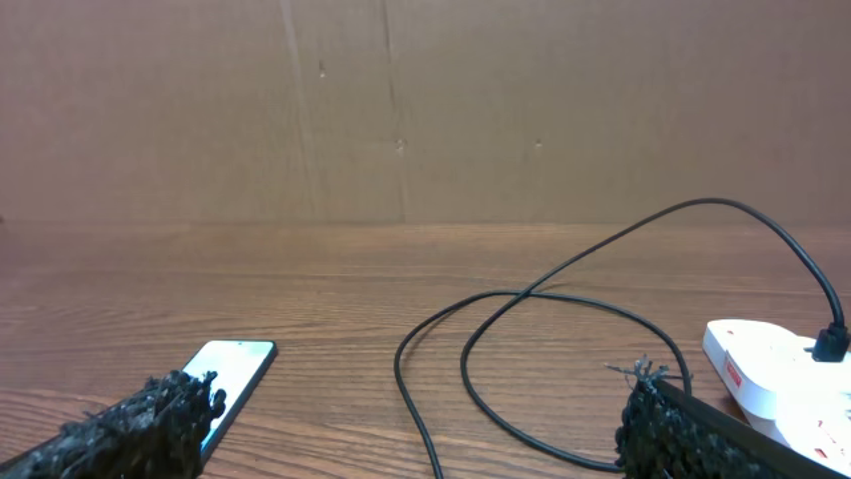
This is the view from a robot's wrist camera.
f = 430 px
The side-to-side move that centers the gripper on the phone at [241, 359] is 16 centimetres to the left.
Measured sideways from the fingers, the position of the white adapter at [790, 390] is 22 centimetres to the right.
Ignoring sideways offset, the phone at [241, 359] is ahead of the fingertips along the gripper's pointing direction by 24 centimetres.
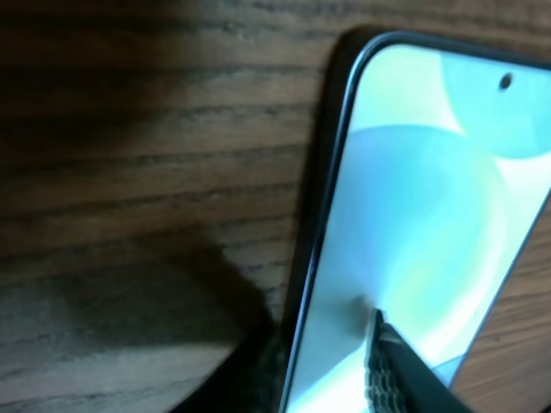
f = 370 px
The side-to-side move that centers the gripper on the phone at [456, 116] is 3 centimetres to the right.
